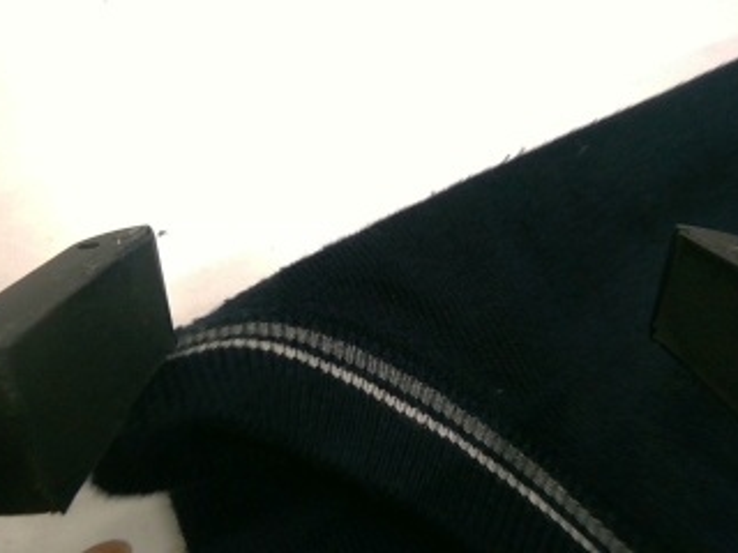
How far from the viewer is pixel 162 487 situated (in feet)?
0.291

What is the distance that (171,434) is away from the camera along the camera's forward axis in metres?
0.086

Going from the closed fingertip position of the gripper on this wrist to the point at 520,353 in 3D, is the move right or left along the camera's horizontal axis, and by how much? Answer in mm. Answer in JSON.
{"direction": "right", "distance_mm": 24}

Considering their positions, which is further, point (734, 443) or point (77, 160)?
point (77, 160)

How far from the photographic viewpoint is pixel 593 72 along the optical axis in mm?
181

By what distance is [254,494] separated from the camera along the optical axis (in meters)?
0.090

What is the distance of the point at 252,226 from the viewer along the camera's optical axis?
137mm

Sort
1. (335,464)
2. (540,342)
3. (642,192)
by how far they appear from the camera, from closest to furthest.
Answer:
1. (335,464)
2. (540,342)
3. (642,192)

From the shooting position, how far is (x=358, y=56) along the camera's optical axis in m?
0.175

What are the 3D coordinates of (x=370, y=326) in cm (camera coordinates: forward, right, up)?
(9.3, 0.0, -0.9)

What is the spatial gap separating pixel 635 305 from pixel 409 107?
3.65 inches

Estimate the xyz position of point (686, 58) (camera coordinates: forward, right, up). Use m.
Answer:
(0.189, 0.123, 0.085)

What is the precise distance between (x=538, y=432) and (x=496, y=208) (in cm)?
6.0

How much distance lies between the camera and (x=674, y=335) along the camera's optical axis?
0.085 metres

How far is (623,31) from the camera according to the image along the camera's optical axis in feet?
0.639

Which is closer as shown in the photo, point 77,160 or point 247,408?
point 247,408

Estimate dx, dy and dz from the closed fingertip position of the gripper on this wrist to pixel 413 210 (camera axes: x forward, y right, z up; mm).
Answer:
(15, 3, 12)

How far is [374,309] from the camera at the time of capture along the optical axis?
0.321 feet

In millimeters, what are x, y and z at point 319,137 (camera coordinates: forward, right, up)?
(155, -15, 43)

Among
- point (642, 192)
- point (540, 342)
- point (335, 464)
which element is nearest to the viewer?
point (335, 464)

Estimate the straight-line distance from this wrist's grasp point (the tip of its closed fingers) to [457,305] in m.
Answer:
0.015

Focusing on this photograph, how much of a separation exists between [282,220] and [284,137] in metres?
0.031

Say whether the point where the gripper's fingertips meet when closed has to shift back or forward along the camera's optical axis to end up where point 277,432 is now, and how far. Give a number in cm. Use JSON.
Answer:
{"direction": "back", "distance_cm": 2.1}

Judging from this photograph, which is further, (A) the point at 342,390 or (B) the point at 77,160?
(B) the point at 77,160

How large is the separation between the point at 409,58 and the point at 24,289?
14.7 centimetres

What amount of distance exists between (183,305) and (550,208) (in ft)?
0.322

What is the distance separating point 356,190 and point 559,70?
9.5 centimetres
